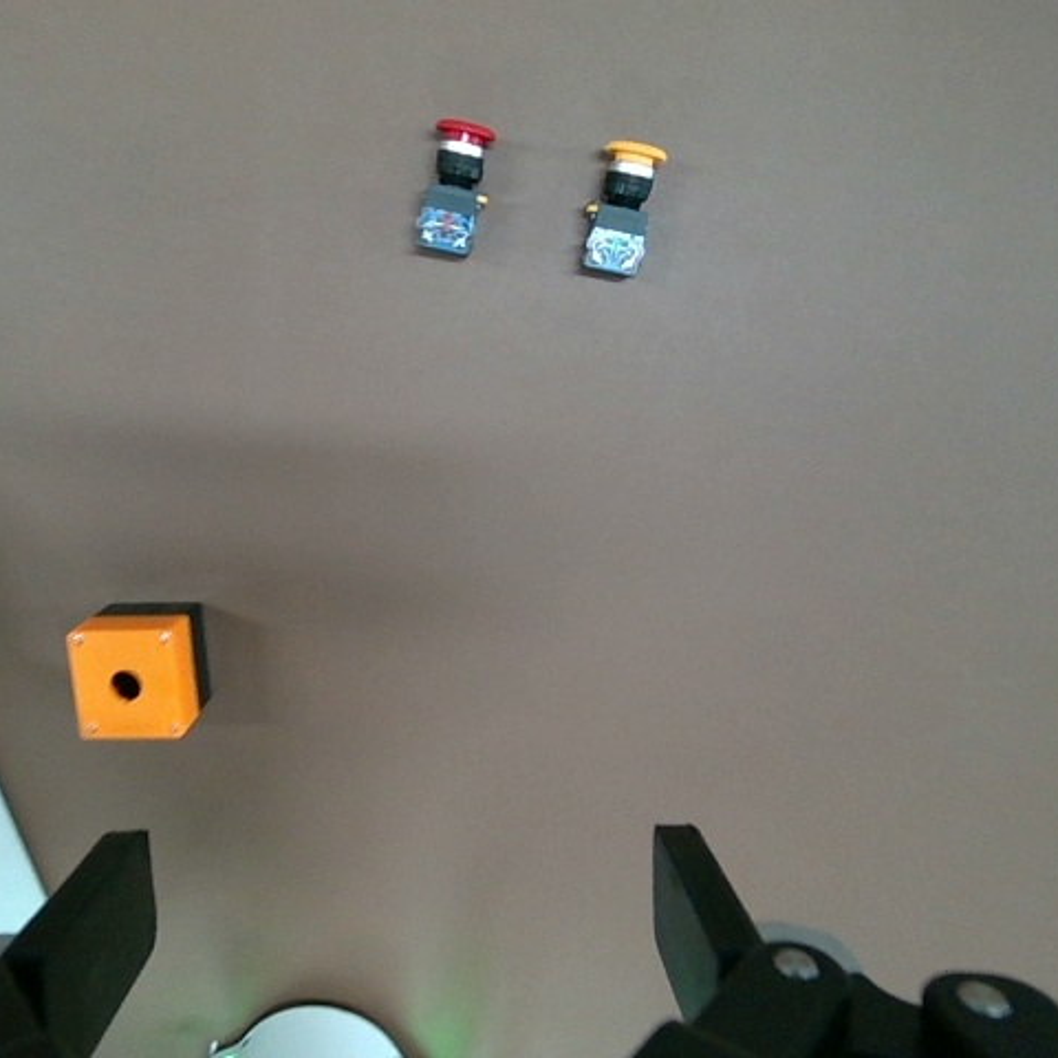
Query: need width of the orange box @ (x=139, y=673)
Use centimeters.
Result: 8.4 cm
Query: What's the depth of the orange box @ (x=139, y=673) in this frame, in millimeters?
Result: 570 mm
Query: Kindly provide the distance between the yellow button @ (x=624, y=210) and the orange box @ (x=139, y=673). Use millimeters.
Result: 434 mm
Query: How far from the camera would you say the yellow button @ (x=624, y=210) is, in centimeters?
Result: 52.8 cm
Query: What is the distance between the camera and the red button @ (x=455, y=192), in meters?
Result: 0.527 m
